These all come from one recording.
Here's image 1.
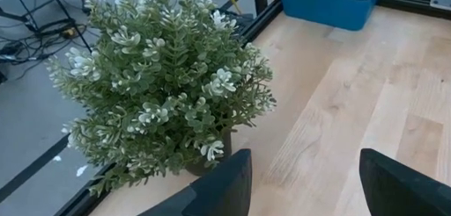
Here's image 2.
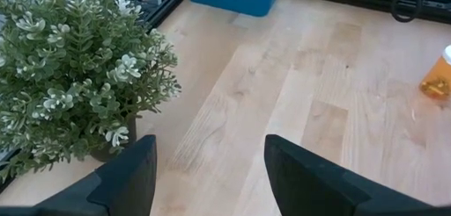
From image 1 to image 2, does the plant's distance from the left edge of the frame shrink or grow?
shrink

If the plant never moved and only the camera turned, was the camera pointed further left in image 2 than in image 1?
no

